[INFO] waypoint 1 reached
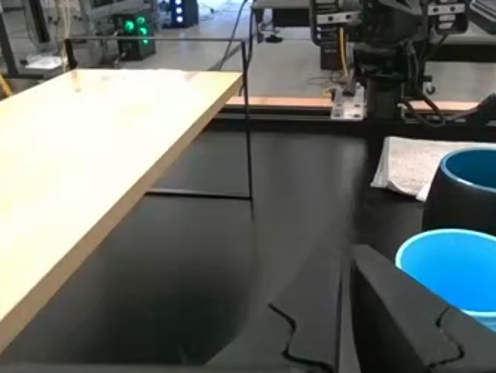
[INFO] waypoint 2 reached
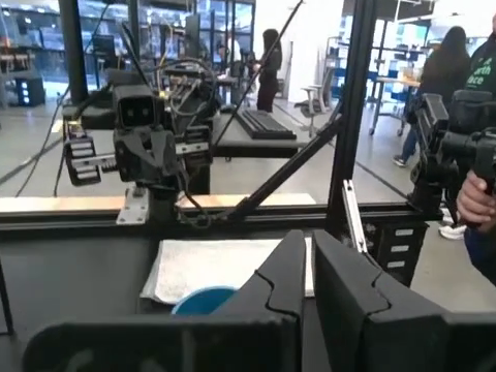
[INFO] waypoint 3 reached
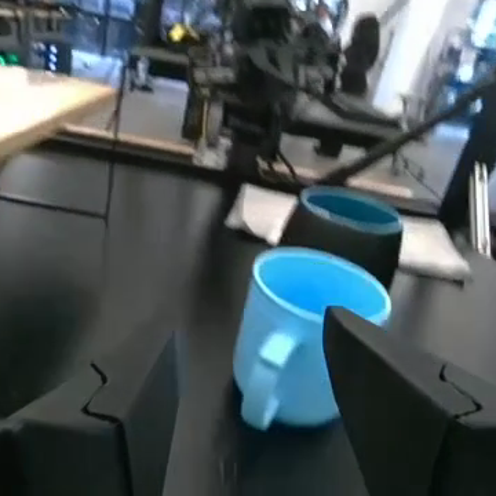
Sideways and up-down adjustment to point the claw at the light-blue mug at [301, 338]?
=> 0.038m to the right and 0.076m down
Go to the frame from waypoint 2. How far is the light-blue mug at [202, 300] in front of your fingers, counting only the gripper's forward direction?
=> around 0.177m
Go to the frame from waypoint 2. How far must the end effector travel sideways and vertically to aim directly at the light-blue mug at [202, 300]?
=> 0.085m to the left and 0.162m down
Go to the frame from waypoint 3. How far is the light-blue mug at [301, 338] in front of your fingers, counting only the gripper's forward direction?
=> around 0.123m
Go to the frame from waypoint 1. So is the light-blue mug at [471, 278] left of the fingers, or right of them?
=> right
